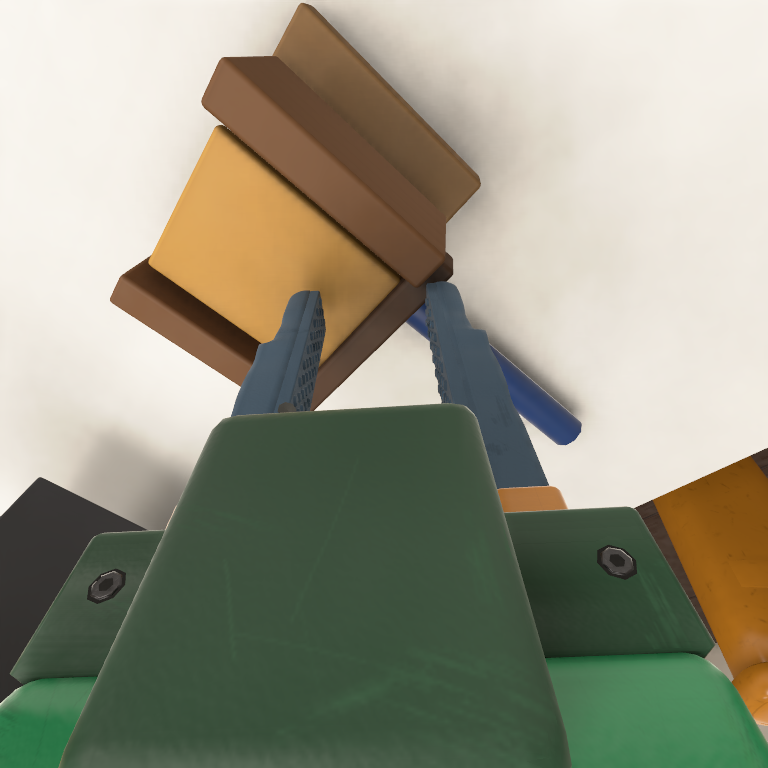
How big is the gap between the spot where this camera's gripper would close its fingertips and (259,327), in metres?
0.056

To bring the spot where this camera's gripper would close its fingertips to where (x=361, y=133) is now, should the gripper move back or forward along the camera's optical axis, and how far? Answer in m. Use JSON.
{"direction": "forward", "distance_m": 0.025}

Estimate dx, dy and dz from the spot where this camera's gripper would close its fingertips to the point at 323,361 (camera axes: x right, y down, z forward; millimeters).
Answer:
(-23, 19, 30)

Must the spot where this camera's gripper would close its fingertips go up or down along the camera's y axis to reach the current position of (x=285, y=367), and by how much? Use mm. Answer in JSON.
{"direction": "down", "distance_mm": 25}

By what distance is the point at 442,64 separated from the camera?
7.58 inches

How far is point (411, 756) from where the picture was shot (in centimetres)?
2.5

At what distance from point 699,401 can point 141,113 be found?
35.9 cm

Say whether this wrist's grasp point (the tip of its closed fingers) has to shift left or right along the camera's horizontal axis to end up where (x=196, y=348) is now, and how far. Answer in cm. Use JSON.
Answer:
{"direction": "left", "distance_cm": 7.7}

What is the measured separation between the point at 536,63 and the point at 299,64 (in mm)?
101

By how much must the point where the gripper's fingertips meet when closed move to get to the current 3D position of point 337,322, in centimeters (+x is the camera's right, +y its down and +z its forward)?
(-1.6, 0.3, 1.7)

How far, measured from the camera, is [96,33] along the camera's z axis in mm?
201

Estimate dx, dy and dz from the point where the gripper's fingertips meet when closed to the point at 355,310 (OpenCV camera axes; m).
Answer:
(-0.008, -0.001, 0.013)

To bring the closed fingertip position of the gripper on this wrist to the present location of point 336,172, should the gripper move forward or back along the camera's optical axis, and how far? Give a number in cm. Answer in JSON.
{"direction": "back", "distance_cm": 2.6}

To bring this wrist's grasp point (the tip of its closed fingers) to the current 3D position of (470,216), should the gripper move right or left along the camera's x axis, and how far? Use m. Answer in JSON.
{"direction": "right", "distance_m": 0.049}

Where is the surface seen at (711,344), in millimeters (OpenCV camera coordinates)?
(191, -23, 256)

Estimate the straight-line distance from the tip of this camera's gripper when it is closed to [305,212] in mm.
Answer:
42

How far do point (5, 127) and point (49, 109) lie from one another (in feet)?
0.099

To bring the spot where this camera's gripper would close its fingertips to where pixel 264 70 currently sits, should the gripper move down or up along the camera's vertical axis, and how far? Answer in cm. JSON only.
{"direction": "up", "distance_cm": 7.3}

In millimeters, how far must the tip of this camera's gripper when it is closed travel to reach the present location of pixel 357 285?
13

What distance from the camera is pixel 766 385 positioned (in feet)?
0.880
